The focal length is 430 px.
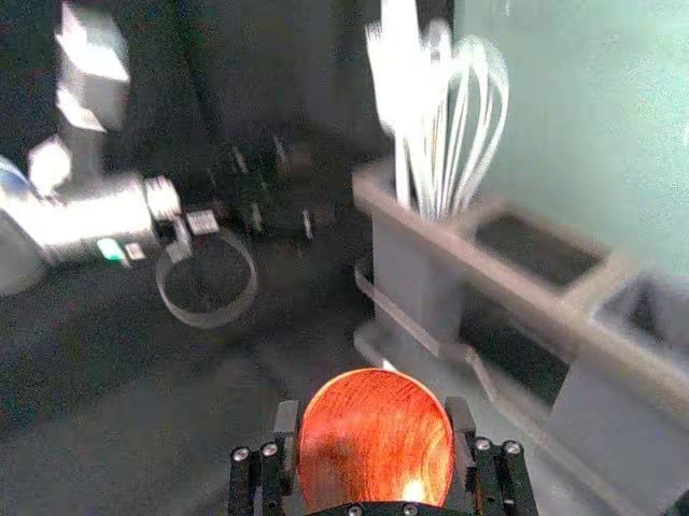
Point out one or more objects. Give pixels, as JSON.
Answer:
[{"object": "spoon bowl", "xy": [376, 439]}]

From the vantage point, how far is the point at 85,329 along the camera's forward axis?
40.7 cm

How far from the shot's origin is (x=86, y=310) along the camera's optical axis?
0.427m

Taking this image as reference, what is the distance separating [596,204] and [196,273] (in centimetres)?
66.6

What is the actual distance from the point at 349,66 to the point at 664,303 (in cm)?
75.3

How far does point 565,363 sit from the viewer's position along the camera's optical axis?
354 millimetres

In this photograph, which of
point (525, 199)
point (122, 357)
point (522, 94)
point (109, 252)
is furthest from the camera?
point (525, 199)

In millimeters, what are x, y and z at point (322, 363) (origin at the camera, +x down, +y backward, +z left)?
(90, -365, 18)

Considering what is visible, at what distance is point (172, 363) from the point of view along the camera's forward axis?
37.3 centimetres

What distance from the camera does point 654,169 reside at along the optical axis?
639mm

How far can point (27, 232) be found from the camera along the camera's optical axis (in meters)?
0.302

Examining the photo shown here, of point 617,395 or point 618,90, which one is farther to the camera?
point 618,90

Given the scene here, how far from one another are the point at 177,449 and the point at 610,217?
742 mm

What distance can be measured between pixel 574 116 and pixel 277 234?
1.949ft

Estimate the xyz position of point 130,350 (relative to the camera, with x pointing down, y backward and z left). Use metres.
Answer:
(0.084, -0.386, 0.195)

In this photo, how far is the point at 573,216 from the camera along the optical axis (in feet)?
2.545

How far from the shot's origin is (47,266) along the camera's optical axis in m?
0.330

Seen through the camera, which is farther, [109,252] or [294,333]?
[294,333]
